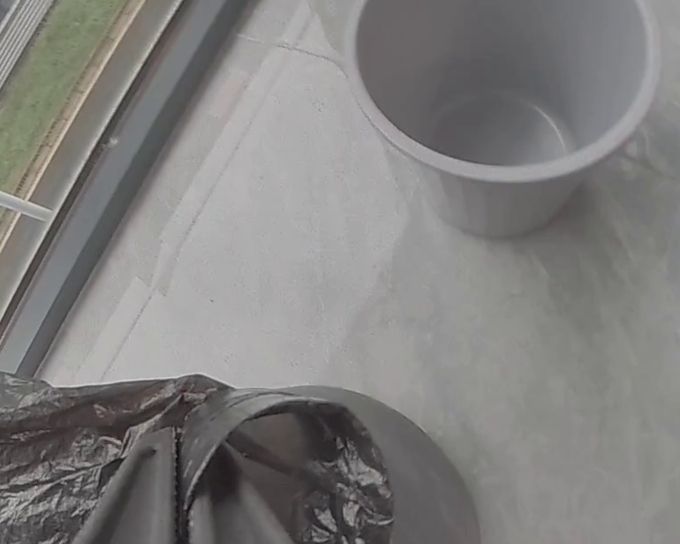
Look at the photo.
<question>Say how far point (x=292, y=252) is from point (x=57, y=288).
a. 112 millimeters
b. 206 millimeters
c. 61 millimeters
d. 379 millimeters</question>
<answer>d.</answer>
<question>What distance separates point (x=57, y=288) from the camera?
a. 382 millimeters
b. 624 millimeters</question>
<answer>b.</answer>
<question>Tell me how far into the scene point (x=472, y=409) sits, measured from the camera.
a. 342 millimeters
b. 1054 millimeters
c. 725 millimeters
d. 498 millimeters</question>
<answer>d.</answer>
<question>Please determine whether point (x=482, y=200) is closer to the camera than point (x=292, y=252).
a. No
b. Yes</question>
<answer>b.</answer>
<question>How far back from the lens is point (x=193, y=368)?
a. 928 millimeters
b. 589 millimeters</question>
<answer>b.</answer>
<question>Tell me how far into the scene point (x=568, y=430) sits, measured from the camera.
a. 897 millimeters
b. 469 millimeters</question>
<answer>b.</answer>
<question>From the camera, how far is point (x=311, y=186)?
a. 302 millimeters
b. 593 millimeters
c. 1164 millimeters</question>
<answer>b.</answer>
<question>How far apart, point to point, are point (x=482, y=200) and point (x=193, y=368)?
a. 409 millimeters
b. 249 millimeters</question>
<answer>a.</answer>
